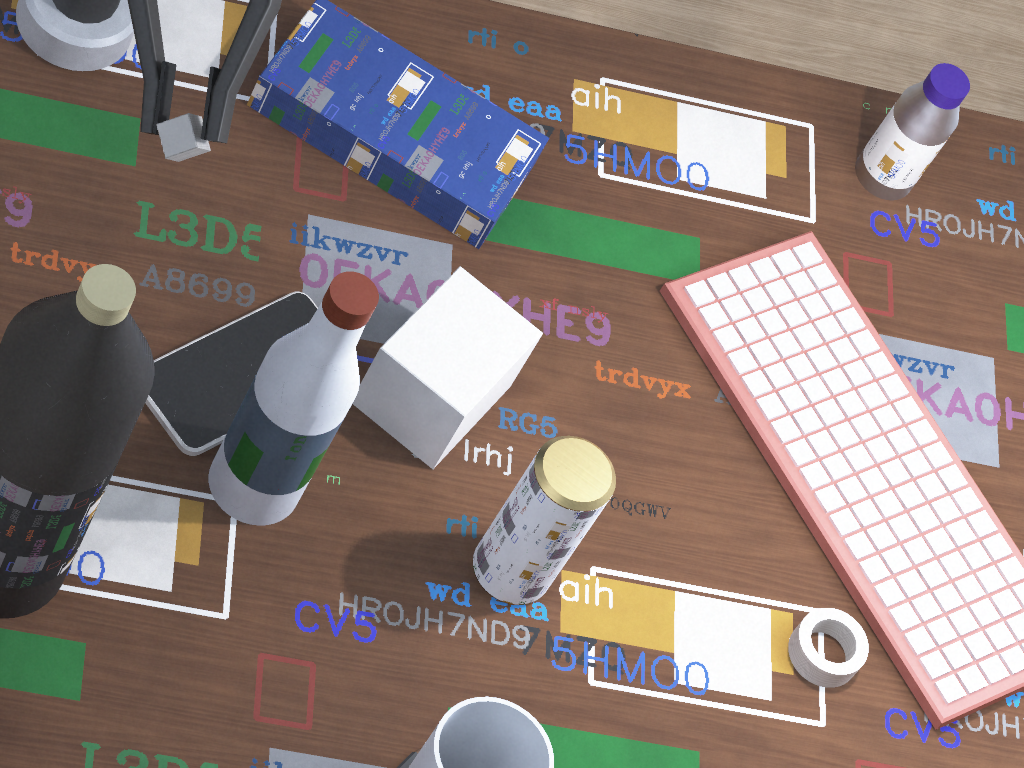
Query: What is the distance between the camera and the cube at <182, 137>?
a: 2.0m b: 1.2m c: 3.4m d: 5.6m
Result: a: 2.0m
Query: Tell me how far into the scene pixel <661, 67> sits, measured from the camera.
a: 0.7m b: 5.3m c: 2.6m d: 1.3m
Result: c: 2.6m
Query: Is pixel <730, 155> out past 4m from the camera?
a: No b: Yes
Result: a: No
